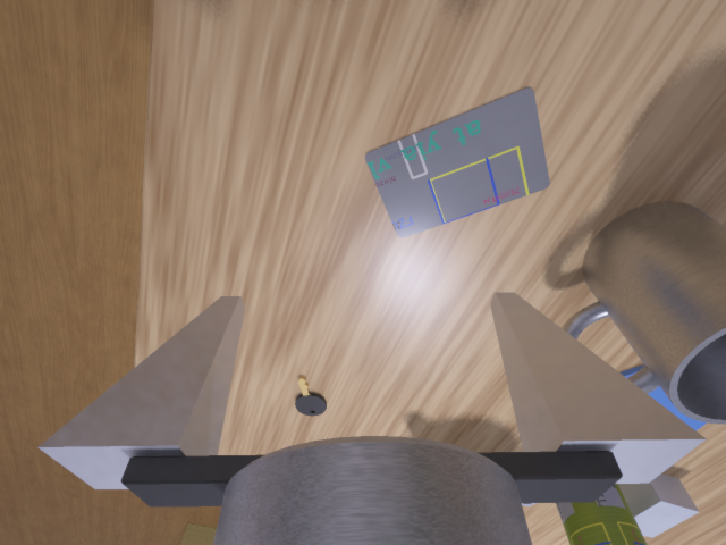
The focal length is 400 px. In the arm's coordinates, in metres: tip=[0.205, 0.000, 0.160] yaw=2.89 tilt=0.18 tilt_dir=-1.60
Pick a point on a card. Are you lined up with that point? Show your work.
Card: at (462, 165)
Spot straight below the gripper: (372, 187)
Offset right in the picture ~ 0.046 m
Offset up in the picture ~ 0.012 m
Picture right, in the arm's axes = (cos(yaw), sin(yaw)) = (cos(2.89), sin(2.89)) = (-0.969, 0.249)
Picture up, in the arm's axes = (-sin(yaw), cos(yaw)) = (-0.249, -0.969)
Move = offset right * picture right + offset up * picture up = 0.046 * (-0.969, 0.249) + 0.012 * (-0.249, -0.969) = (-0.048, 0.000) m
Goal = tip + move = (0.205, 0.000) + (-0.048, 0.000) = (0.157, 0.000) m
Distance to move = sqrt((-0.048)**2 + 0.000**2) = 0.048 m
Lined up (within 0.02 m)? 0.048 >= 0.02, so no
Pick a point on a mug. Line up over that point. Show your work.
Mug: at (665, 301)
Spot straight below the gripper: (372, 187)
Offset right in the picture ~ 0.129 m
Offset up in the picture ~ -0.028 m
Picture right, in the arm's axes = (cos(yaw), sin(yaw)) = (cos(2.89), sin(2.89)) = (-0.969, 0.249)
Picture up, in the arm's axes = (-sin(yaw), cos(yaw)) = (-0.249, -0.969)
Move = offset right * picture right + offset up * picture up = 0.129 * (-0.969, 0.249) + (-0.028) * (-0.249, -0.969) = (-0.118, 0.059) m
Goal = tip + move = (0.205, 0.000) + (-0.118, 0.059) = (0.087, 0.059) m
Distance to move = sqrt((-0.118)**2 + 0.059**2) = 0.132 m
Lined up before the move (within 0.02 m)? 0.132 >= 0.02, so no
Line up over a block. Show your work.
Block: at (658, 504)
Spot straight below the gripper: (372, 187)
Offset right in the picture ~ 0.238 m
Offset up in the picture ~ -0.269 m
Picture right, in the arm's axes = (cos(yaw), sin(yaw)) = (cos(2.89), sin(2.89)) = (-0.969, 0.249)
Picture up, in the arm's axes = (-sin(yaw), cos(yaw)) = (-0.249, -0.969)
Move = offset right * picture right + offset up * picture up = 0.238 * (-0.969, 0.249) + (-0.269) * (-0.249, -0.969) = (-0.164, 0.320) m
Goal = tip + move = (0.205, 0.000) + (-0.164, 0.320) = (0.041, 0.320) m
Distance to move = sqrt((-0.164)**2 + 0.320**2) = 0.360 m
Lined up before the move (within 0.02 m)? 0.360 >= 0.02, so no
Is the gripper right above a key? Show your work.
Key: at (310, 401)
Spot straight below the gripper: (372, 187)
Offset right in the picture ~ -0.051 m
Offset up in the picture ~ -0.176 m
Picture right, in the arm's axes = (cos(yaw), sin(yaw)) = (cos(2.89), sin(2.89)) = (-0.969, 0.249)
Picture up, in the arm's axes = (-sin(yaw), cos(yaw)) = (-0.249, -0.969)
Move = offset right * picture right + offset up * picture up = -0.051 * (-0.969, 0.249) + (-0.176) * (-0.249, -0.969) = (0.093, 0.158) m
Goal = tip + move = (0.205, 0.000) + (0.093, 0.158) = (0.298, 0.158) m
Distance to move = sqrt(0.093**2 + 0.158**2) = 0.183 m
Lined up (within 0.02 m)? 0.183 >= 0.02, so no
